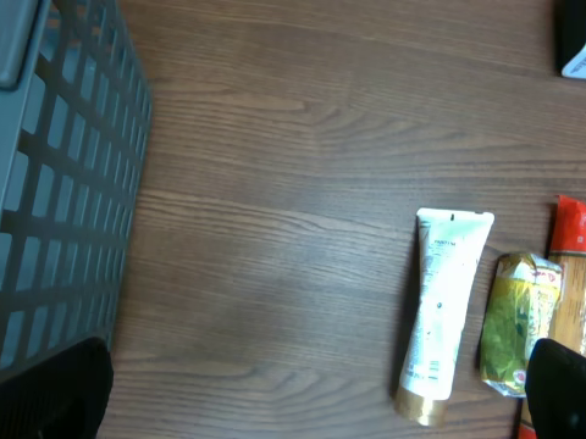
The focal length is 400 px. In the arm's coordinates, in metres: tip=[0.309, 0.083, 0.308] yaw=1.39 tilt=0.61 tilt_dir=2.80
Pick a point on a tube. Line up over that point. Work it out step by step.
Tube: at (453, 229)
Going straight down, the gripper lands at: (278, 297)
Error right in the picture ≈ 0.172 m
Error up in the picture ≈ 0.069 m
Picture right, in the arm's axes = (cos(yaw), sin(yaw)) = (cos(1.39), sin(1.39)) = (0.180, 0.984)
Picture up, in the arm's axes = (-sin(yaw), cos(yaw)) = (-0.984, 0.180)
Move = error right · picture right + error up · picture up = 0.172 · (0.180, 0.984) + 0.069 · (-0.984, 0.180) = (-0.037, 0.182) m
Target = tip + move = (0.309, 0.083) + (-0.037, 0.182) = (0.272, 0.265) m
Length of the move = √((-0.037)² + 0.182²) = 0.186 m
Lined up to begin with (within 0.02 m)? 0.186 ≥ 0.02, so no
